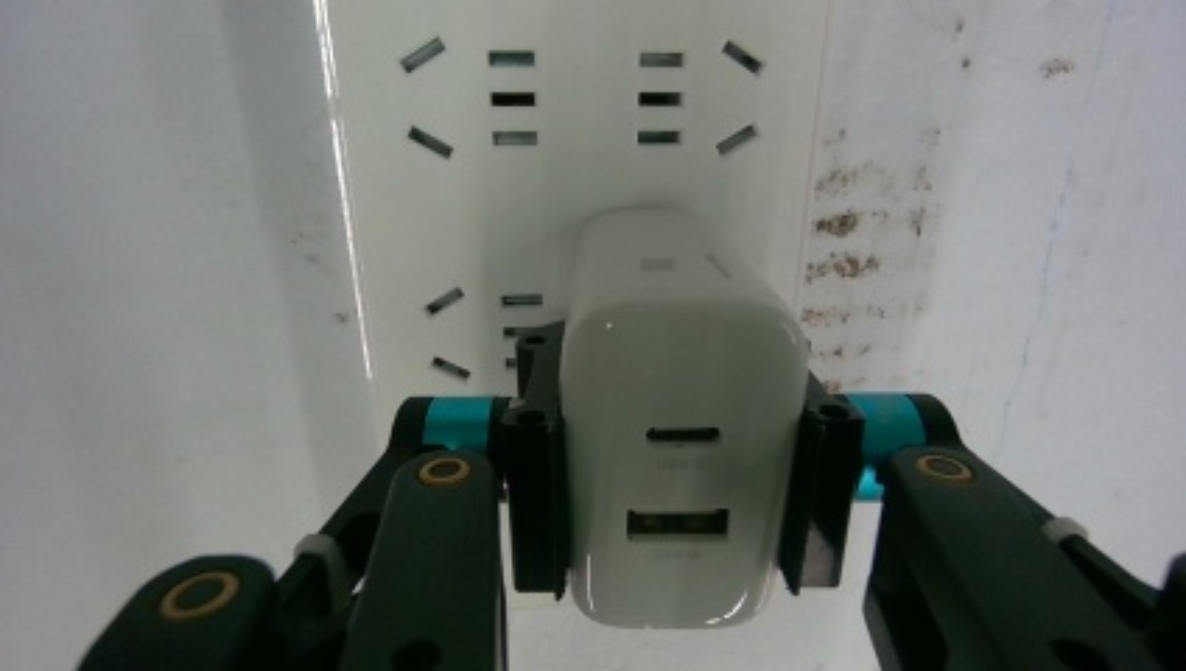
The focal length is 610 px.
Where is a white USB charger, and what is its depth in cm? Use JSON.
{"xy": [683, 420], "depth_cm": 7.5}
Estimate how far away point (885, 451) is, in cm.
8.3
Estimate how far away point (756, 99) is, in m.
0.106
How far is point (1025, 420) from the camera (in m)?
0.175
